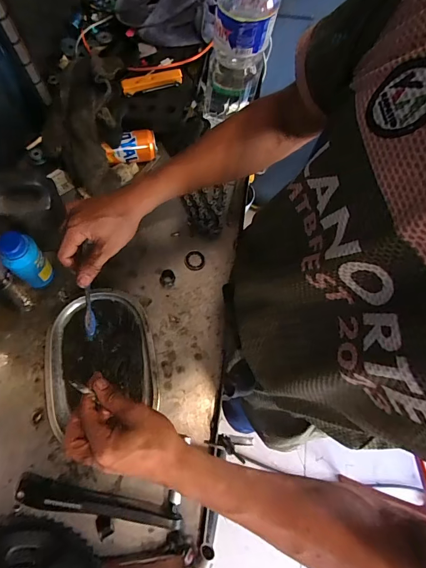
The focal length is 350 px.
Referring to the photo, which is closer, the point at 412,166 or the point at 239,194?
the point at 412,166

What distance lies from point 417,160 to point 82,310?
47.5 centimetres

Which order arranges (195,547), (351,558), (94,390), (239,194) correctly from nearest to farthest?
(351,558)
(94,390)
(195,547)
(239,194)

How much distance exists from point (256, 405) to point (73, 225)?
1.246ft

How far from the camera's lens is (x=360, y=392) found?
0.319 metres

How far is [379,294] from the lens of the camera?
0.266 meters

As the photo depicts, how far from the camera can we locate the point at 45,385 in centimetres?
48.6

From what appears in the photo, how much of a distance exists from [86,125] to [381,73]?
46.3 cm

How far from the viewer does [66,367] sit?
1.691ft

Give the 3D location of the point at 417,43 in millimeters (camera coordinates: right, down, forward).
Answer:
(125, -150, 214)

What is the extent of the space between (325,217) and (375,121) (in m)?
0.075

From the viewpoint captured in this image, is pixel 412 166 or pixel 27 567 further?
pixel 27 567

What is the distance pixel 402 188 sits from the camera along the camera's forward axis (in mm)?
220

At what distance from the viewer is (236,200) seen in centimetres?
61.8

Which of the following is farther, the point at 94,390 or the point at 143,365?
the point at 143,365

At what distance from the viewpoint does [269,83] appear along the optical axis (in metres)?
0.867

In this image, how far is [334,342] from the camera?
321mm

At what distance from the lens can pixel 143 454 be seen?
1.219 feet

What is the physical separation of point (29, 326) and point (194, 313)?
261 millimetres

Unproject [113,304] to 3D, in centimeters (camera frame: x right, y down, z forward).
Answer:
(-16.1, 2.9, 54.1)

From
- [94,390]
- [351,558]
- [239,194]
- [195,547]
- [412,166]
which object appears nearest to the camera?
[412,166]

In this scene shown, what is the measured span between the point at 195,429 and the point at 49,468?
0.208 metres

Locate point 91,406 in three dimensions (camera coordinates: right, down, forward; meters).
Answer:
(-0.141, 0.135, 0.399)
